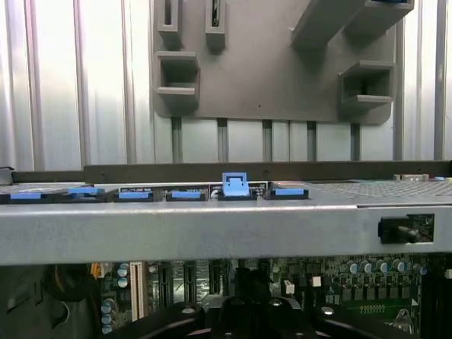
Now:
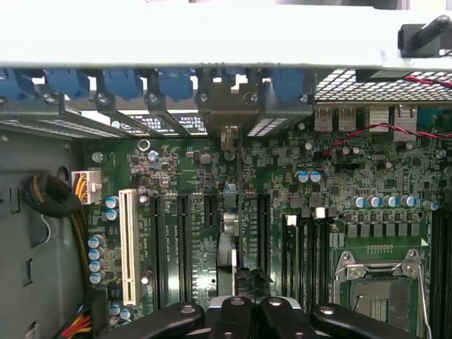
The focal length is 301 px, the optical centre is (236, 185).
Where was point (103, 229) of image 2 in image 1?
[114, 294]
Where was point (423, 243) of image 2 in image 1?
[413, 303]
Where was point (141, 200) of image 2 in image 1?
[151, 270]
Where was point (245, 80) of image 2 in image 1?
hidden
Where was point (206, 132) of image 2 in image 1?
hidden
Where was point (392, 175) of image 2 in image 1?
hidden
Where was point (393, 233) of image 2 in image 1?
[384, 296]
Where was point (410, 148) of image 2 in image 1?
hidden
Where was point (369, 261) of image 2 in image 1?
hidden
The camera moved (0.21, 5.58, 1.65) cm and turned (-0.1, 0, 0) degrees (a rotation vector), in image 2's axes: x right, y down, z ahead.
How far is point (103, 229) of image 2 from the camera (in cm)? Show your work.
Same point in image 1: (114, 294)
Lens distortion: small
With the camera's turn undone = (114, 294) rotated by (0.1, 0, 0) degrees = (114, 293)
Shift in y = 293 - 229 = 64 px
Pixels from centre = 293 - 185 = 108 px
Depth = (focal length * move down - pixels from centre * move ahead) / shift = (301 * 5.58 - 108 * 1.65) / 64 = (1679.58 - 178.2) / 64 = 1501.38 / 64 = 23.5 cm
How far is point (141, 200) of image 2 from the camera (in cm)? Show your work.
Same point in image 1: (151, 270)
Lens distortion: small
With the camera's turn undone = (151, 270) rotated by (0.1, 0, 0) degrees = (151, 269)
Shift in y = 269 - 200 = 69 px
Pixels from centre = 269 - 185 = 84 px
Depth = (focal length * move down - pixels from centre * move ahead) / shift = (301 * 5.58 - 84 * 1.65) / 69 = (1679.58 - 138.6) / 69 = 1540.98 / 69 = 22.3 cm
